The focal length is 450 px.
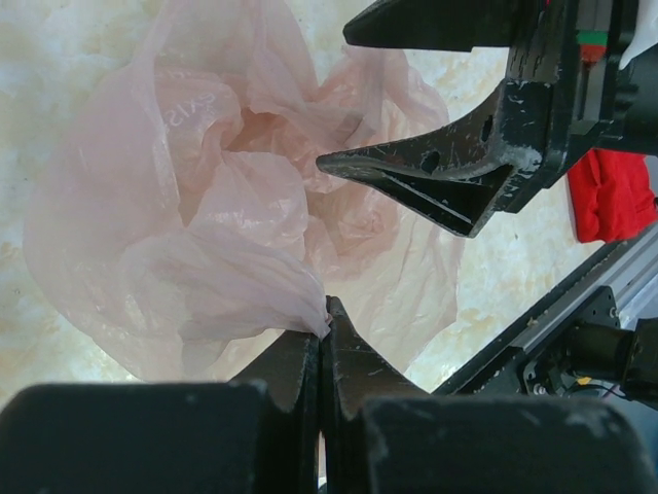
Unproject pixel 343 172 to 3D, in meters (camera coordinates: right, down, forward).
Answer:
(0.007, -0.035, 0.211)

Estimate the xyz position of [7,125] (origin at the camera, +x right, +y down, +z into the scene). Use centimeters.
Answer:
(-18.3, -6.9, 24.7)

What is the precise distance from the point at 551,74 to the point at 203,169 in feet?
0.576

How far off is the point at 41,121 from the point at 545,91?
0.266 meters

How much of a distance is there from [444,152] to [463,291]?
0.322 metres

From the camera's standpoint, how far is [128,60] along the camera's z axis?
0.279 meters

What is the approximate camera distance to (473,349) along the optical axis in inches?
18.04

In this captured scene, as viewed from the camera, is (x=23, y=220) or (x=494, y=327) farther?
(x=494, y=327)

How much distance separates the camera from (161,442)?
0.032 meters

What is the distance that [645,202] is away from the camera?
577 mm

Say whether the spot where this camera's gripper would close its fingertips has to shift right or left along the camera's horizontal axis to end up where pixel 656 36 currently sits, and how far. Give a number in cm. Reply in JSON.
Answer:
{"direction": "right", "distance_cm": 9.3}

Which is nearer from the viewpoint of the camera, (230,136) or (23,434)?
(23,434)

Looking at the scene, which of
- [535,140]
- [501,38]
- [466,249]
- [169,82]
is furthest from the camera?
[466,249]

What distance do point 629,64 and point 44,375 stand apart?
1.049 feet

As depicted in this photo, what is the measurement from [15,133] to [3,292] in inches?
3.60

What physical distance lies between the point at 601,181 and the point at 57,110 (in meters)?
0.559

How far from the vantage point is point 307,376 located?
8.7 centimetres

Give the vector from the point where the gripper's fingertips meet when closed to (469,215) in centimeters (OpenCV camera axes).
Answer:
(6.3, -3.3, 4.3)

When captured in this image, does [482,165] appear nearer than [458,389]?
Yes

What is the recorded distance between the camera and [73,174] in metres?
0.221

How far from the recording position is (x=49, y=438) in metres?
0.032

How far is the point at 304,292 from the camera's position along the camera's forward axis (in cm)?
12.0

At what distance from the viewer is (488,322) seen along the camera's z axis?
469 mm

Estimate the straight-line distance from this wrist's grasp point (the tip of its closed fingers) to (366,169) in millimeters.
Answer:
76

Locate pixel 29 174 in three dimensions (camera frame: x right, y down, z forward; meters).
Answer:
(-0.174, -0.042, 0.253)

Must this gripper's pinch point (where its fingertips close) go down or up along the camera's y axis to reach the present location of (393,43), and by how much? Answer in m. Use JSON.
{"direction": "up", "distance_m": 0.120}

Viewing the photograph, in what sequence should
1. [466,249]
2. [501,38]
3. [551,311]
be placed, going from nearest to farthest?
[501,38] → [466,249] → [551,311]
